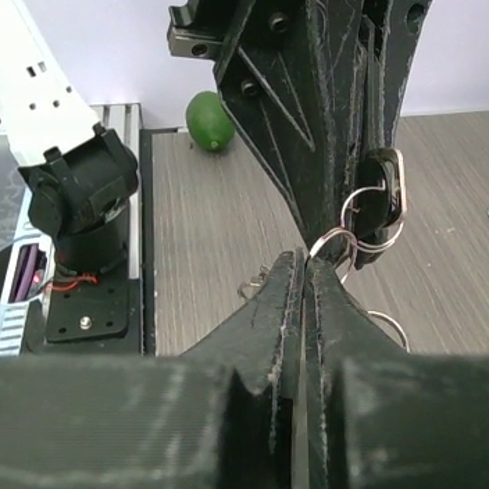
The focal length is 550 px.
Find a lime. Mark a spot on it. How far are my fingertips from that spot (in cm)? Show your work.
Where the fingertips would meet: at (303, 269), depth: about 14.9 cm
Lime: at (210, 128), depth: about 68.0 cm
Forward = object depth - fingertip depth = 68.0 - 14.9 = 53.1 cm
Right of the fingertips: about -12.6 cm
Down from the fingertips: about -11.2 cm
Distance = sqrt(forward^2 + right^2 + down^2) = sqrt(53.1^2 + (-12.6)^2 + (-11.2)^2) = 55.7 cm
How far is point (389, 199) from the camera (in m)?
0.161
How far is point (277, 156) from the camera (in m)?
0.194
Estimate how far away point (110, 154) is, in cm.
46.9
